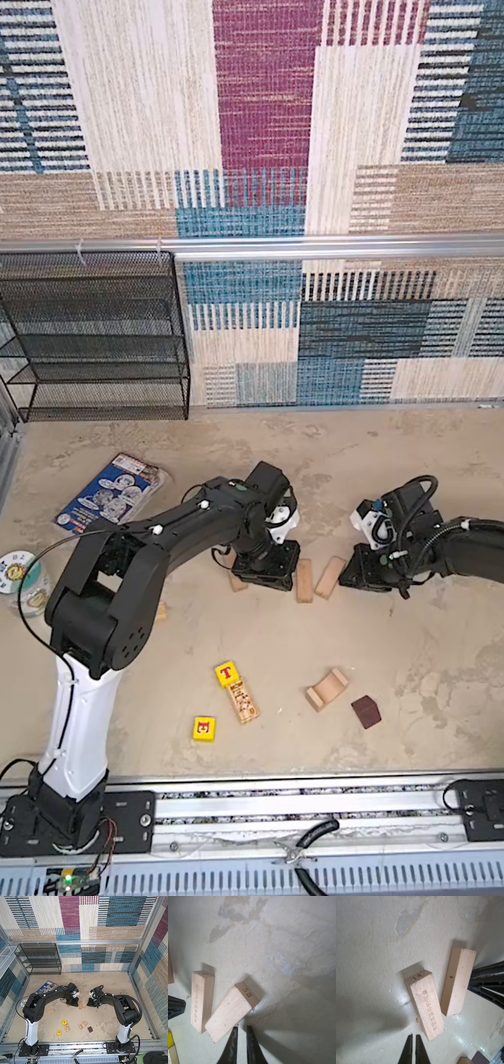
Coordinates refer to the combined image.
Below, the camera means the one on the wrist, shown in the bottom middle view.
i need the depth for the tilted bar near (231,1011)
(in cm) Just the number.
8.6
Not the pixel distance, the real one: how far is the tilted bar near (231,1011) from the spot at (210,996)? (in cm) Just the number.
4.3
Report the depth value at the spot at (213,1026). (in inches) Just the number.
4.0
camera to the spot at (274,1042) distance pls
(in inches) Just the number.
3.4
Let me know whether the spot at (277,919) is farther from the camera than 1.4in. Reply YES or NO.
YES.
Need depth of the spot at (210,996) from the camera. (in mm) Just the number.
113
